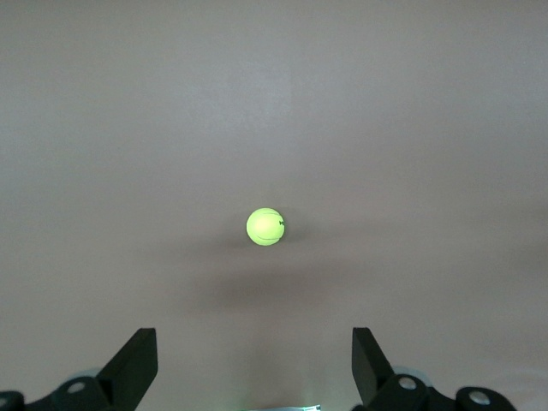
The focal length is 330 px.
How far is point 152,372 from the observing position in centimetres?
14.8

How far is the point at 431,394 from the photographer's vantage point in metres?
0.10

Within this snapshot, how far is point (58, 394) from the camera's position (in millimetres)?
102

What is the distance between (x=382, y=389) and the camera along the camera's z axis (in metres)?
0.10

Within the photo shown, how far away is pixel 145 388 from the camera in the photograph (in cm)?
13.8

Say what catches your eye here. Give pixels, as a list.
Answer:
- ball (265, 226)
